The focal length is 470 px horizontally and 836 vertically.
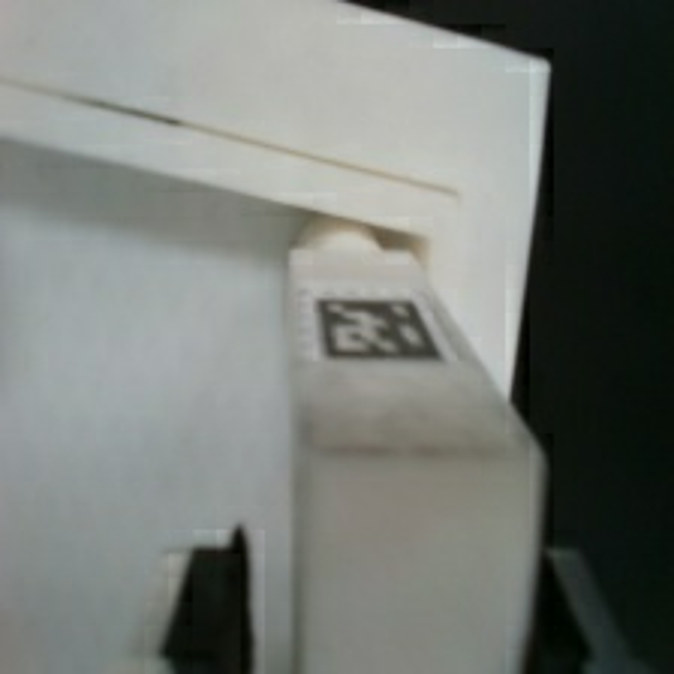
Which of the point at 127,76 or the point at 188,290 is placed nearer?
the point at 127,76

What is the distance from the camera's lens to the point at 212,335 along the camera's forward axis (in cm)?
14.7

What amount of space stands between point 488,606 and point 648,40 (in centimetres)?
13.1

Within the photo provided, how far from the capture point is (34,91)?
0.109 meters

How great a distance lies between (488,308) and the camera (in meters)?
0.130

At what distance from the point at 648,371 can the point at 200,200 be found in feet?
0.508

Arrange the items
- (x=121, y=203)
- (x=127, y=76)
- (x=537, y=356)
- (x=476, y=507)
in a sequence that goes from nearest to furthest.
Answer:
(x=476, y=507) → (x=127, y=76) → (x=121, y=203) → (x=537, y=356)

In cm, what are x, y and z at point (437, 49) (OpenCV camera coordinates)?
(2.4, -3.9, 11.8)

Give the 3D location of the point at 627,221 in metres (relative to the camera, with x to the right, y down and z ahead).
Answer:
(0.094, -0.021, 0.158)

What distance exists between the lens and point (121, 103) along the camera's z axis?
4.40 inches

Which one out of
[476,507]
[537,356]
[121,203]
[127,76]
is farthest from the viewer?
[537,356]

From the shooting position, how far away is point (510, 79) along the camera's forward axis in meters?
0.121

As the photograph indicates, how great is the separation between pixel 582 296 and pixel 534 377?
0.022m

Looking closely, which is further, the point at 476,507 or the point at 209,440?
the point at 209,440

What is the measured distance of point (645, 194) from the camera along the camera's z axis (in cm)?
15.7

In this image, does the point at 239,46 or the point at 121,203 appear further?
the point at 121,203

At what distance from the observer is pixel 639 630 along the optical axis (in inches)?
7.29

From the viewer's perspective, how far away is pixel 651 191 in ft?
0.515

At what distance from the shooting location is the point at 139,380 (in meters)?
0.147

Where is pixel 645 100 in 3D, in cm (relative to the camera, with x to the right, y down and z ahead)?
(9.7, -4.1, 15.2)

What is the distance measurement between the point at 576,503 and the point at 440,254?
0.088 m
